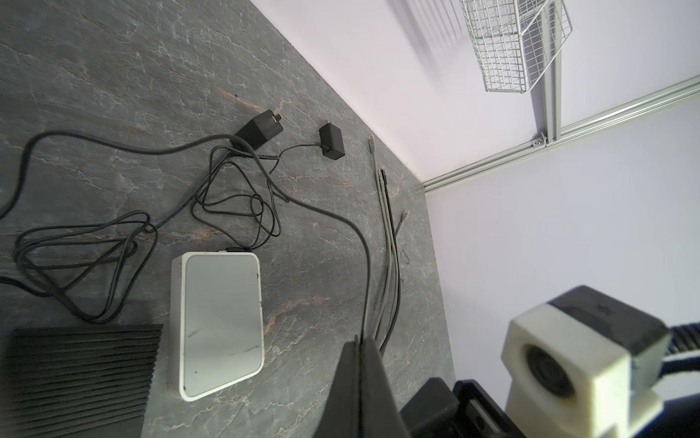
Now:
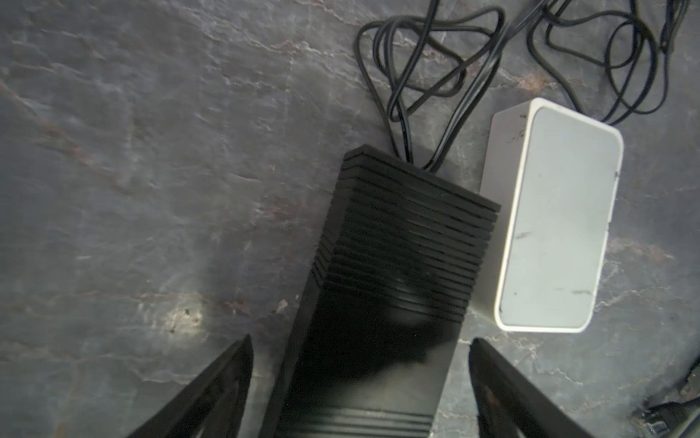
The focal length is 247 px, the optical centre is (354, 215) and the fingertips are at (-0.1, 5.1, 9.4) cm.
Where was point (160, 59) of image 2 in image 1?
out of view
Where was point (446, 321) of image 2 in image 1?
[131, 419]
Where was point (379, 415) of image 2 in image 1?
out of view
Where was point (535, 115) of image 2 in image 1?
[187, 262]
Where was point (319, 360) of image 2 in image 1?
out of view
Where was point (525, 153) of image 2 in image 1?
[184, 285]
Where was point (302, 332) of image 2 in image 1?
out of view
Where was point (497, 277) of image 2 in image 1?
[178, 367]
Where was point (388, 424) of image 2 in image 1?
out of view
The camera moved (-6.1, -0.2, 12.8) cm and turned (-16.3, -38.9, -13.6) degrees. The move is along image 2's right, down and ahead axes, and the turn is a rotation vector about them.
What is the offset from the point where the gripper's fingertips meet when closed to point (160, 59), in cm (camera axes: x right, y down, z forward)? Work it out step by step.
Match in image 1: out of view, so can't triangulate
Depth ≈ 9.1 cm
Right of the camera ≈ -7.1 cm
Down from the camera ≈ -5.3 cm
Offset = (right, down, depth) - fingertips = (-7.1, -5.3, 9.1) - (-0.1, 5.1, 9.4) = (-7.0, -10.4, -0.3) cm
If I closed now, would that point be between the fingertips? no
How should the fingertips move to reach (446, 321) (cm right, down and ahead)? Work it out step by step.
Match in image 1: (131, 419)
Lens distortion: small
With the camera's turn undone = (131, 419) rotated by (16.3, 38.9, 13.6) degrees = (332, 265)
Shift in x = 332 - 446 = -114 px
Pixels from centre = 332 - 354 = -22 px
Depth = (focal length · move right - pixels from centre · move ahead) / shift = (247 · (-6.1) - (-22) · 12.8) / (-114) = (-1506.7 - (-281.6)) / (-114) = -1225.1 / (-114) = 10.7 cm
Right of the camera ≈ 4.0 cm
Down from the camera ≈ 4.3 cm
Offset = (right, down, depth) - fingertips = (4.0, 4.3, 10.7) - (-0.1, 5.1, 9.4) = (4.1, -0.8, 1.3) cm
If I closed now, would that point be between the fingertips? no
